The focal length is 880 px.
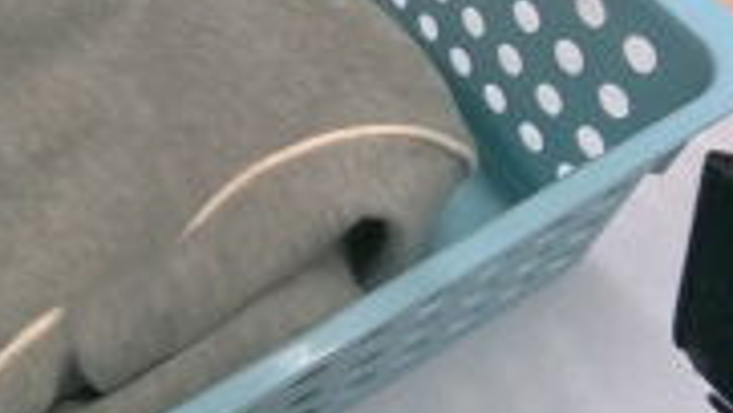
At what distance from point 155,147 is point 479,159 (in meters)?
0.091

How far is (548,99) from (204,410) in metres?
0.126

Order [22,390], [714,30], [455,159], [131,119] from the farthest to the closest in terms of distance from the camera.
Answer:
[131,119]
[455,159]
[714,30]
[22,390]

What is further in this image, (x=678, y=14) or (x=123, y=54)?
(x=123, y=54)

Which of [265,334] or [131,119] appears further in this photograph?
[131,119]

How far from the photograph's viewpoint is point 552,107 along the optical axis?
221 mm

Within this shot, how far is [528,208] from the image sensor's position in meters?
0.155

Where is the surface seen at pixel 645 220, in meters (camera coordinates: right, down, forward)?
(0.074, 0.003, 0.252)

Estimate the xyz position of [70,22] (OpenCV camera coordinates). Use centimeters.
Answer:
(-8.3, -5.2, 23.7)

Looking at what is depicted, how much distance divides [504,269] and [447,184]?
0.021m

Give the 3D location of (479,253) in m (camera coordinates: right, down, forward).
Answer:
(0.018, 0.007, 0.150)

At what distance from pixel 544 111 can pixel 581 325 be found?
0.055 metres

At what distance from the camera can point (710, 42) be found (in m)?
0.176

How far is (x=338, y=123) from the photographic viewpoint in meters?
0.200

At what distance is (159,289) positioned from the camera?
5.96 inches

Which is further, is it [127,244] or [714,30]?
[127,244]

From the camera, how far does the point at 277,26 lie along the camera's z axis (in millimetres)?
232

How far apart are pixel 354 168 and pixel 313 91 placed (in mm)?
54

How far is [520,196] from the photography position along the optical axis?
24.8cm

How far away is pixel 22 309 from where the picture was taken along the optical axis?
194 millimetres

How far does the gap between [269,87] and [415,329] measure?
2.85 inches

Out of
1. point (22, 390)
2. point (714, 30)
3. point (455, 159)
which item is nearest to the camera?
point (22, 390)

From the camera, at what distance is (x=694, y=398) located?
229 mm
